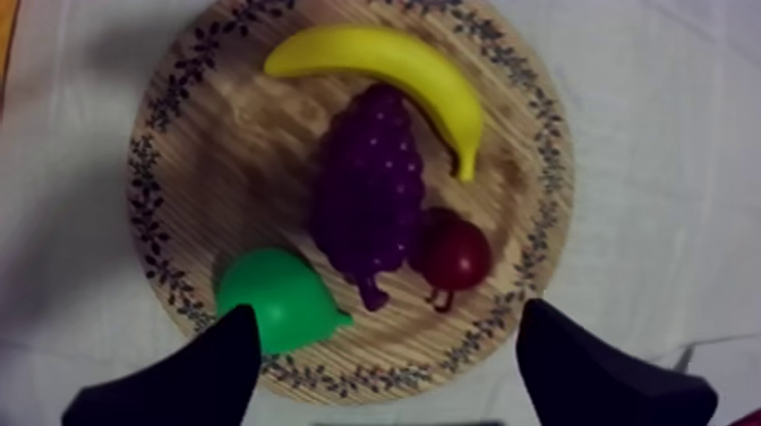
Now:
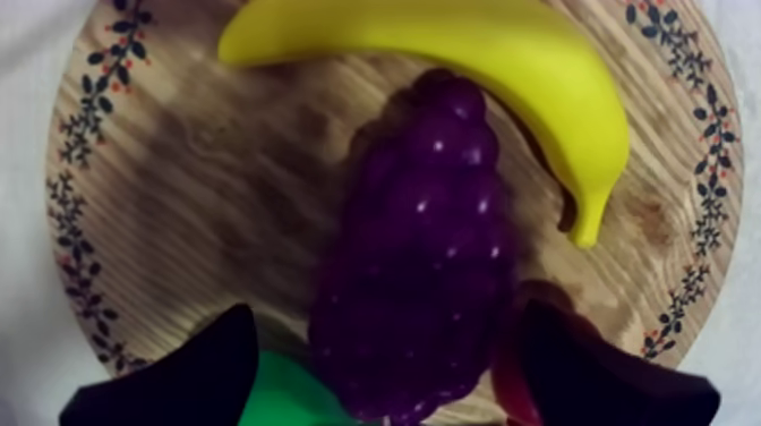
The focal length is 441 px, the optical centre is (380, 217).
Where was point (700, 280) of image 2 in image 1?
[552, 211]
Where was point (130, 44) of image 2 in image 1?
[205, 59]
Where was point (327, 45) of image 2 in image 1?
[327, 65]
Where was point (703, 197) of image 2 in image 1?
[543, 155]
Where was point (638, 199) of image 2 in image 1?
[498, 158]
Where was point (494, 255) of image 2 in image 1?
[411, 169]
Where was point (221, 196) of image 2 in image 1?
[252, 153]
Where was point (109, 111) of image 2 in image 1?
[185, 97]
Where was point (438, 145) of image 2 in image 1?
[380, 115]
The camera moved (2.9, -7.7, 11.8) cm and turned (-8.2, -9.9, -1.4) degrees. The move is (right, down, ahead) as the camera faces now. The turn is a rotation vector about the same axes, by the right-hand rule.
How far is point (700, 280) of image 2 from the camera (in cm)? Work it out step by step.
Same point in image 1: (552, 211)
Lens distortion: too large to triangulate
Estimated depth ~ 17.4 cm
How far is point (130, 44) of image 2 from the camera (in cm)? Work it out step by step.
Same point in image 1: (205, 59)
Lens distortion: too large to triangulate
Estimated depth ~ 13.8 cm
